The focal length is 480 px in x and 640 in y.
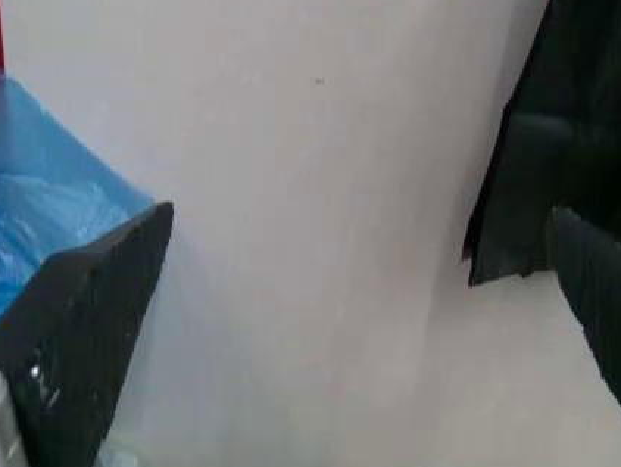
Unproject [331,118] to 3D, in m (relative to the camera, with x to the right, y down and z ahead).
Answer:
(0.020, -0.079, 0.435)

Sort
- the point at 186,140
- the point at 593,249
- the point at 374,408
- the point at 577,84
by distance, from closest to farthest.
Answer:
1. the point at 593,249
2. the point at 577,84
3. the point at 186,140
4. the point at 374,408

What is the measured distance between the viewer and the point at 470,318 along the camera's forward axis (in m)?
0.507

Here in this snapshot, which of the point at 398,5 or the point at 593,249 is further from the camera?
the point at 398,5

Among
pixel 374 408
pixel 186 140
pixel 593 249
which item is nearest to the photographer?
pixel 593 249

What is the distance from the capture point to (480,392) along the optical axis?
0.541m

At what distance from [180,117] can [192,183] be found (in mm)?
50

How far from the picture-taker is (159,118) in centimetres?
44.0

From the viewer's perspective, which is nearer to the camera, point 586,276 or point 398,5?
point 586,276

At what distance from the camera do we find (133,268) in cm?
10.5

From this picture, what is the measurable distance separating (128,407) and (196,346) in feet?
0.350

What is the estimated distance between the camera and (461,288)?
0.494 metres

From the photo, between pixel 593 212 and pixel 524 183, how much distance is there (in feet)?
0.354

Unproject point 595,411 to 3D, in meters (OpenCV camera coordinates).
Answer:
(0.333, 0.156, 0.547)

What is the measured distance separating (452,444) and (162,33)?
463 mm

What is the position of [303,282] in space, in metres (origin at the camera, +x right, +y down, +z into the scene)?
(-0.006, 0.038, 0.495)

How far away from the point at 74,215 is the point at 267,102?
184 millimetres

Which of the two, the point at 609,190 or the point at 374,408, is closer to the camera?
the point at 609,190

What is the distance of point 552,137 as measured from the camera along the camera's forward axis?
14.89 inches

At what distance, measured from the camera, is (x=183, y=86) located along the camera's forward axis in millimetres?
428

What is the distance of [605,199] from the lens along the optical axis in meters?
0.437

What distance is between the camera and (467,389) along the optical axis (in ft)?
1.768

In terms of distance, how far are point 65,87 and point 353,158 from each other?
0.879ft
